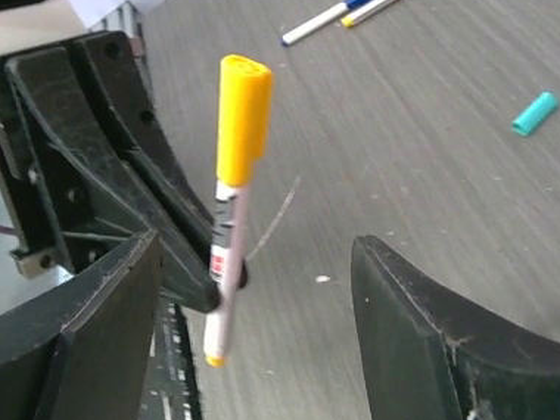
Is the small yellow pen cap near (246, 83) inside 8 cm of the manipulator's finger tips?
yep
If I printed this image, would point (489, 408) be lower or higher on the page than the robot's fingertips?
lower
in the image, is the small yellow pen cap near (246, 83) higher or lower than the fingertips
higher
